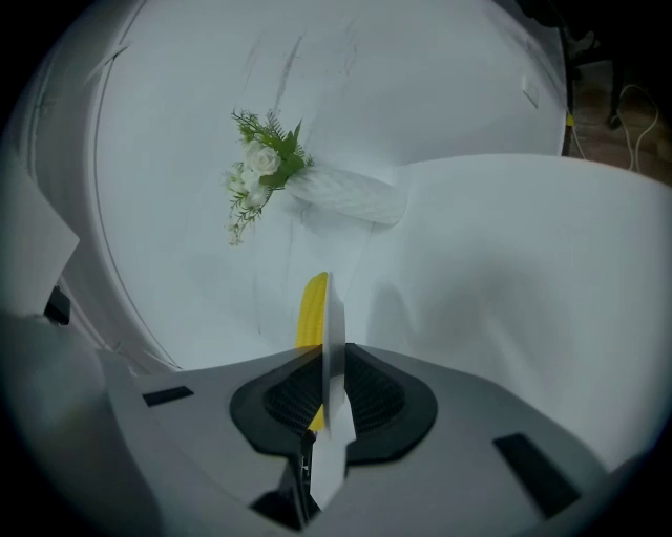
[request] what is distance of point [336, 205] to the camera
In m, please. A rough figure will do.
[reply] 0.25 meters
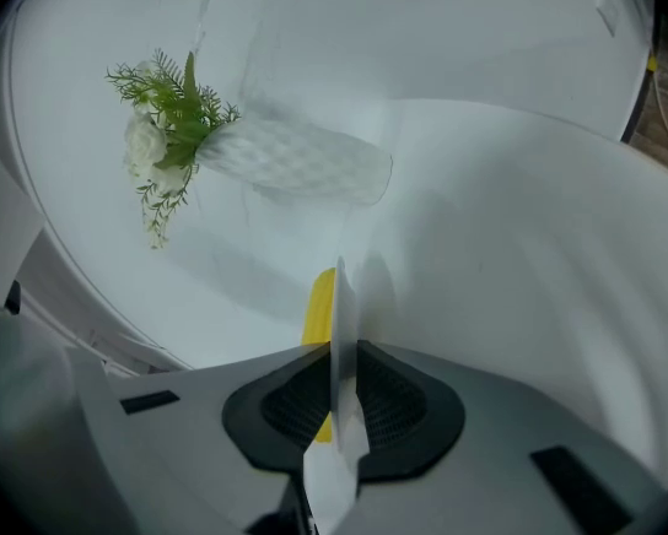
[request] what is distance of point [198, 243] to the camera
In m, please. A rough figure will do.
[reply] 0.44 meters
